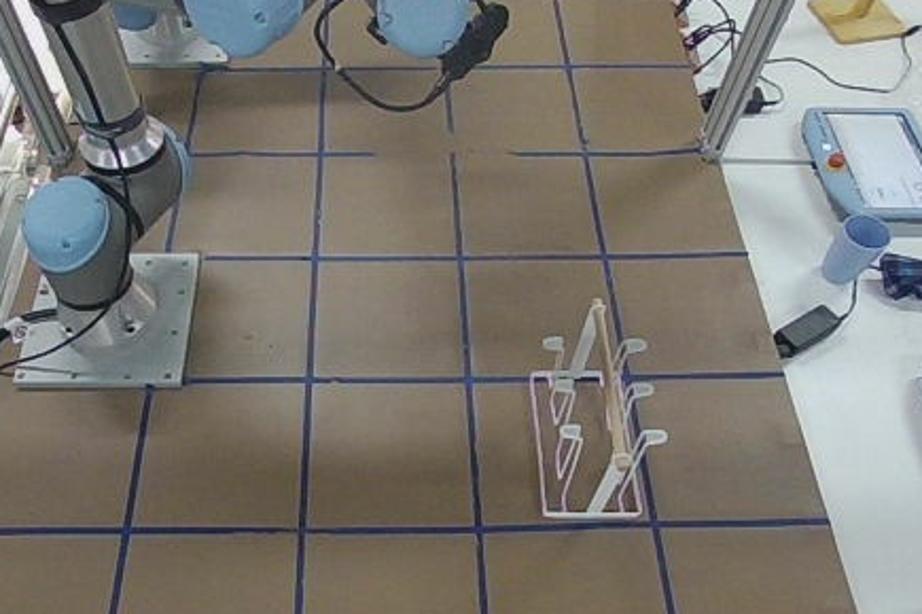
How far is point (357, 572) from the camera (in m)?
1.034
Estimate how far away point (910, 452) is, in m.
1.201
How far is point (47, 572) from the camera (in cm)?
103.4
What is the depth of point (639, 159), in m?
1.406
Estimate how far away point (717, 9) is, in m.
1.747
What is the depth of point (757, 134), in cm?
155.1
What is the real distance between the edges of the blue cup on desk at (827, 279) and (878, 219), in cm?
12.4
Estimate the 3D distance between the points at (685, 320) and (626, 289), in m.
0.105
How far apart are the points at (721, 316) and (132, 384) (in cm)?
92.0
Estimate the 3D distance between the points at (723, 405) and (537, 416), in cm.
27.7
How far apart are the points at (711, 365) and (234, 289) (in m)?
0.756
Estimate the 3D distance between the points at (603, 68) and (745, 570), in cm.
102.4
